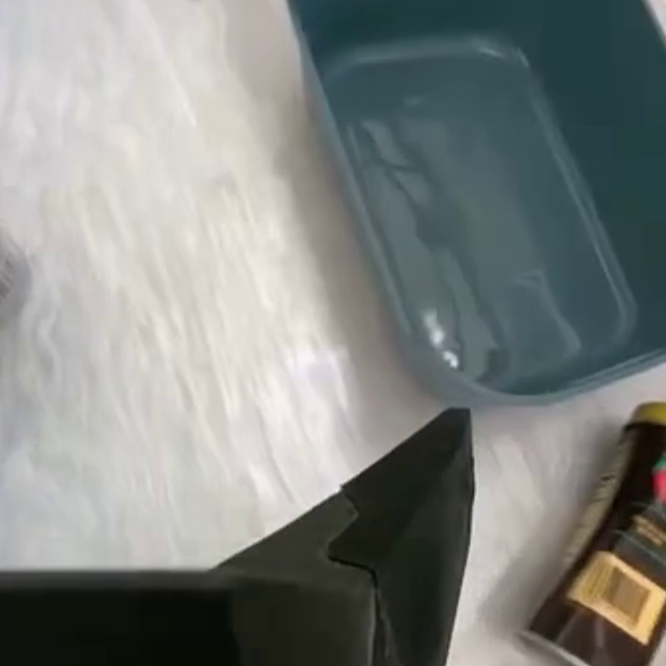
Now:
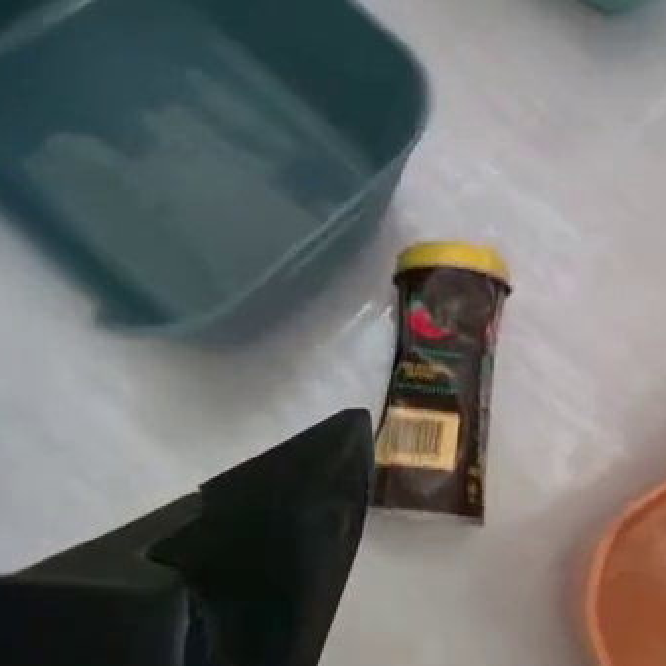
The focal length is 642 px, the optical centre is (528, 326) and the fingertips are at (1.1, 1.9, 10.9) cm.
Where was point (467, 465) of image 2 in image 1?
[653, 644]
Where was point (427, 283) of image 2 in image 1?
out of view
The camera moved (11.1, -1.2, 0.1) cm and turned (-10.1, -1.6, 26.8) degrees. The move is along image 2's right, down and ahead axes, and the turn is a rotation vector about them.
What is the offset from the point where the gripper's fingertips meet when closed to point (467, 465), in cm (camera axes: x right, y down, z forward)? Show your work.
Same point in image 1: (653, 644)
Lens distortion: small
Without the rotation = (653, 644) rotated by (10.1, 1.6, -26.8) degrees = (762, 431)
Disparity in x = 762 - 467 = 295 px
Pixels from centre = 762 - 528 = 234 px
Depth = (focal length · move right - pixels from centre · move ahead) / disparity = (642 · 11.1 - 234 · 0.1) / 295 = (7126.2 - 23.4) / 295 = 7102.8 / 295 = 24.1 cm
Right of the camera = (x - centre x) · depth / focal length = (467 - 528) · 24.1 / 642 = -2.3 cm
Down from the camera = (y - centre y) · depth / focal length = (465 - 326) · 24.1 / 642 = 5.2 cm
Offset = (right, down, depth) - fingertips = (-2.3, 5.2, 24.1) - (1.1, 1.9, 10.9) = (-3.4, 3.3, 13.2) cm
Would the fingertips close on that exact spot? no
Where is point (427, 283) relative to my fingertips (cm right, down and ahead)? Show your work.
Same point in image 1: out of view, so can't triangulate
Depth ≈ 25.0 cm
Right of the camera = (x - centre x) · depth / focal length = (427 - 528) · 25.0 / 642 = -3.9 cm
Down from the camera = (y - centre y) · depth / focal length = (283 - 326) · 25.0 / 642 = -1.7 cm
Offset = (right, down, depth) - fingertips = (-3.9, -1.7, 25.0) - (1.1, 1.9, 10.9) = (-5.0, -3.6, 14.1) cm
Would the fingertips close on that exact spot? no
